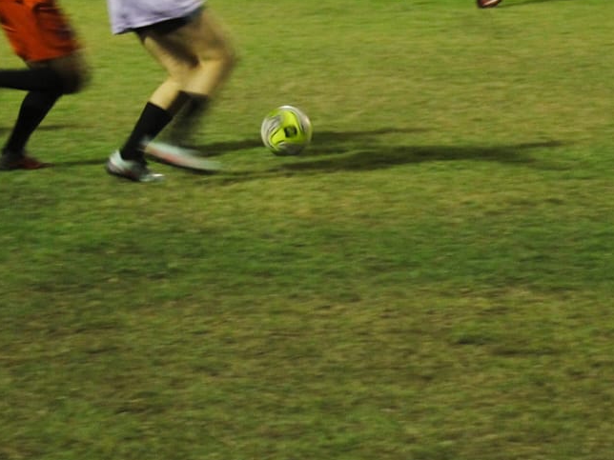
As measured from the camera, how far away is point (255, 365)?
19.0 ft

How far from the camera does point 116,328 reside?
20.6ft

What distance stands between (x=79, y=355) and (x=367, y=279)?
56.6 inches

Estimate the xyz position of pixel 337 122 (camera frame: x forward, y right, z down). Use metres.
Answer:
(10.84, 0.19, -0.68)

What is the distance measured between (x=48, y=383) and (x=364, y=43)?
9.38m

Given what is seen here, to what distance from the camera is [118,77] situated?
1311 cm

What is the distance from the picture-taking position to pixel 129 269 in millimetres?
7170

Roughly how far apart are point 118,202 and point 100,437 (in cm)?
355

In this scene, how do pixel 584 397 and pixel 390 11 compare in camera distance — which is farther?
pixel 390 11

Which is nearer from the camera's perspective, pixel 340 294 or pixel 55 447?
pixel 55 447

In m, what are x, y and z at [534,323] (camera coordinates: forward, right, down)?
(6.22, 0.83, 0.34)

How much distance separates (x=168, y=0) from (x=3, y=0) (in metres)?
1.05

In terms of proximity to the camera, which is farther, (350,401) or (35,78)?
(35,78)

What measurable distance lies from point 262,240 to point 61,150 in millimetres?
2756

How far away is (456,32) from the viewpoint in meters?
15.4

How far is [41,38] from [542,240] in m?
3.06

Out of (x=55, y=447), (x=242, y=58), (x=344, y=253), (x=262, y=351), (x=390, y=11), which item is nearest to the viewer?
(x=55, y=447)

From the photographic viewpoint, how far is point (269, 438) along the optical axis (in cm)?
505

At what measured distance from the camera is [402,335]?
6.10 metres

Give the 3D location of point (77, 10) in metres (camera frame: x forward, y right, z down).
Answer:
(18.58, -2.49, -2.39)

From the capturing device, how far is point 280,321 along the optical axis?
633cm

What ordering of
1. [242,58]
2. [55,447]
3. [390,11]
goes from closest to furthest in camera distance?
[55,447] → [242,58] → [390,11]

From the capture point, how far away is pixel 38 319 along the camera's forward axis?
6.43m
